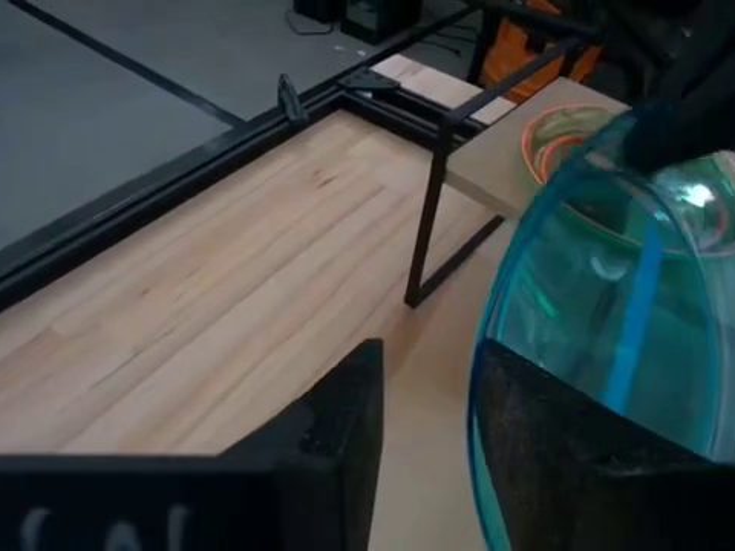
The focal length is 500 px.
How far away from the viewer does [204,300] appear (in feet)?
1.386

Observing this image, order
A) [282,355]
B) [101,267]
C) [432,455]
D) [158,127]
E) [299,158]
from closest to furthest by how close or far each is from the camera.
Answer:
[432,455]
[282,355]
[101,267]
[299,158]
[158,127]

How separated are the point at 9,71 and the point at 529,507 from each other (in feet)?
9.366

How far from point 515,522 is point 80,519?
68mm

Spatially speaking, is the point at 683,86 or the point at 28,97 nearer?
the point at 683,86

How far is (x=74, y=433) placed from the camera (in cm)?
33.9

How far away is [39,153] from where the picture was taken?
188.5 centimetres

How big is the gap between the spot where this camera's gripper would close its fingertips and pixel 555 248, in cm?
7.7

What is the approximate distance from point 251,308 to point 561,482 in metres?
0.378

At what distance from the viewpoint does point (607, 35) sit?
1.881 m

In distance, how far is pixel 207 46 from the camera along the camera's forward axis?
2635mm

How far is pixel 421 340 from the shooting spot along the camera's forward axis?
0.414 meters

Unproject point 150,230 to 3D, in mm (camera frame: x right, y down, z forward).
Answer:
(-201, -42, 472)

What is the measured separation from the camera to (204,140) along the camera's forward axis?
6.681 ft

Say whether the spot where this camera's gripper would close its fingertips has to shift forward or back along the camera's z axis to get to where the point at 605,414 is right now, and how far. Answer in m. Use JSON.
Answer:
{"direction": "back", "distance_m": 0.040}

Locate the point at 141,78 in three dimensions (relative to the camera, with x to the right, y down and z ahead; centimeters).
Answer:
(-103.2, -90.0, 231.6)

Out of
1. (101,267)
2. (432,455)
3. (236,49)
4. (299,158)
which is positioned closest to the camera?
(432,455)

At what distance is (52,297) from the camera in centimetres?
41.1

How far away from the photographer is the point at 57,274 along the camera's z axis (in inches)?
16.68

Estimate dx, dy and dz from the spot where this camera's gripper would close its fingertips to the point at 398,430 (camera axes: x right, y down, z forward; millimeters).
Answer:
(8, 93, 250)

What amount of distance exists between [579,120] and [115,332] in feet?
1.275

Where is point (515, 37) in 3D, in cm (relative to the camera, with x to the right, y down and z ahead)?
(64.9, -104.5, 215.1)

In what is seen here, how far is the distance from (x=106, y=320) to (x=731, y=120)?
417mm

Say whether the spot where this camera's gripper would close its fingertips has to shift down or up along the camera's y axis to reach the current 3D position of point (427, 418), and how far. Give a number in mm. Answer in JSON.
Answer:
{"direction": "down", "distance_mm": 86}

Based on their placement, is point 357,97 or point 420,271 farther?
point 357,97

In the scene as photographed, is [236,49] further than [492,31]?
Yes

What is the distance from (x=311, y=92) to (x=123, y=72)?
6.950ft
